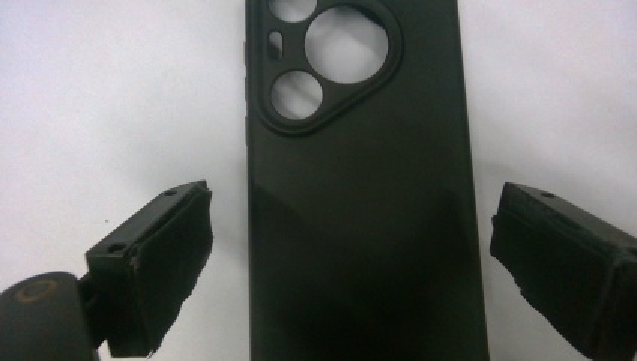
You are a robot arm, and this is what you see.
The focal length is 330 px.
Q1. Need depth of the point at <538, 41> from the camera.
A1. 124 mm.

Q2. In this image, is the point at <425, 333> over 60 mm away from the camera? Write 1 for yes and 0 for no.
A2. 1

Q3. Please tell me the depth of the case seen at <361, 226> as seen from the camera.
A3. 107 mm.

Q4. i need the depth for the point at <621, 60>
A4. 123 mm.

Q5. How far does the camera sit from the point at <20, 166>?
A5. 120 mm.

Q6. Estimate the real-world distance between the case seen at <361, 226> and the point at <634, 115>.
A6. 112 mm.

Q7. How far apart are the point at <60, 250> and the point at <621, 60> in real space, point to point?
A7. 219 mm.

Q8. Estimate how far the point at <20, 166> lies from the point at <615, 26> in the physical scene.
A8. 230 mm.

